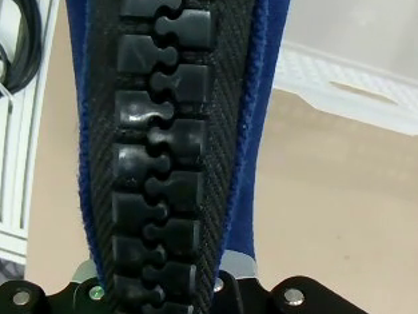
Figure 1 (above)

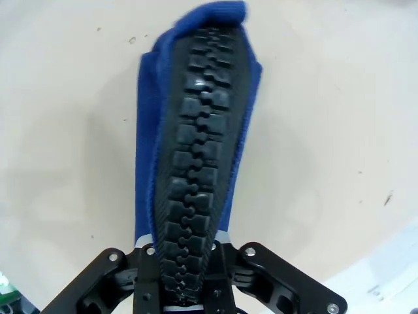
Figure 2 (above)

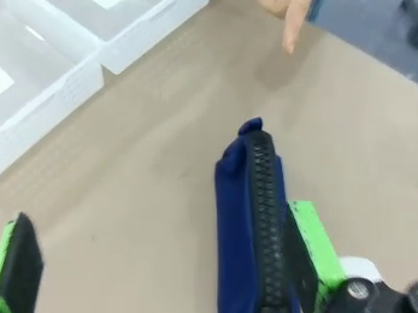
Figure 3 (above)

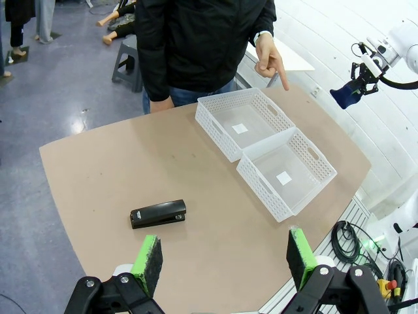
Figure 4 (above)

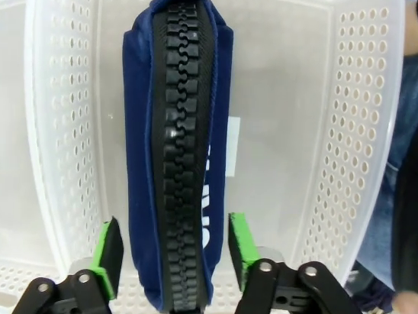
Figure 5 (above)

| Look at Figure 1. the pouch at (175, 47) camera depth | 0.06 m |
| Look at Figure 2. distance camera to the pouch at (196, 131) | 0.06 m |
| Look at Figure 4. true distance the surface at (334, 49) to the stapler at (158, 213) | 1.94 m |
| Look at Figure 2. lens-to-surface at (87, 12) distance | 0.13 m |
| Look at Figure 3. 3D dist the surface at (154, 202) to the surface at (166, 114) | 0.12 m |
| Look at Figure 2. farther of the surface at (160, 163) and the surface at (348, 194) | the surface at (348, 194) |
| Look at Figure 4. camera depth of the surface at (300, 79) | 2.01 m |
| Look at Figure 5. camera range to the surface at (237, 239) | 0.13 m |
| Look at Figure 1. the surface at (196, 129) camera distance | 0.07 m |
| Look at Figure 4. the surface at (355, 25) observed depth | 1.37 m |
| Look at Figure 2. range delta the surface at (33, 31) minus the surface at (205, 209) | 0.07 m |
